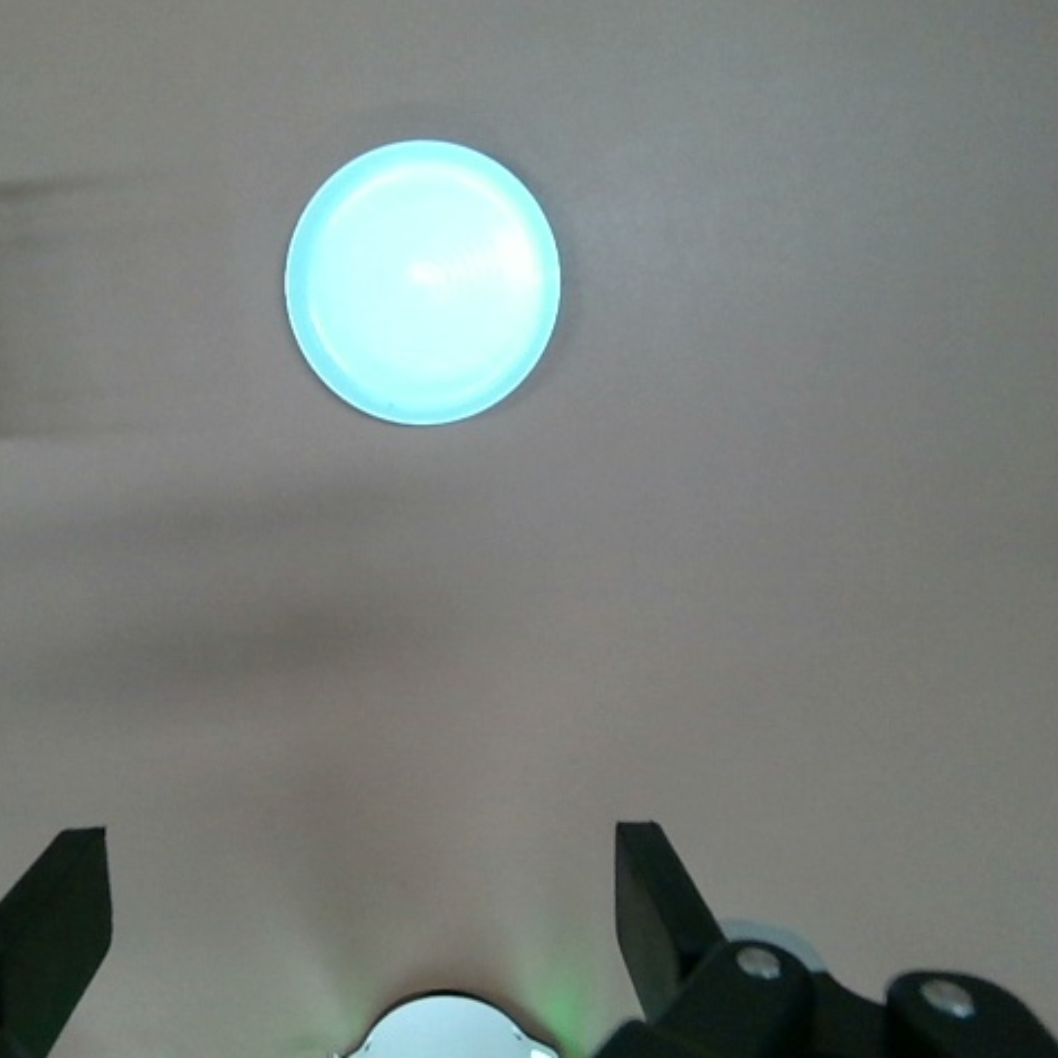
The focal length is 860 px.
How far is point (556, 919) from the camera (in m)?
0.696
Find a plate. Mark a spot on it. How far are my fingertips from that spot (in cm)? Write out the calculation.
Where the fingertips would meet: at (362, 841), depth ≈ 16.4 cm
Plate: at (421, 267), depth ≈ 59.1 cm
Ahead = object depth - fingertip depth = 59.1 - 16.4 = 42.7 cm
Right of the fingertips ≈ 1.2 cm
Down from the fingertips ≈ -23.9 cm
Straight-line distance = √(ahead² + right² + down²) = √(42.7² + 1.2² + (-23.9)²) = 48.9 cm
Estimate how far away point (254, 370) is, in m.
0.608
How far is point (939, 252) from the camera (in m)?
0.580
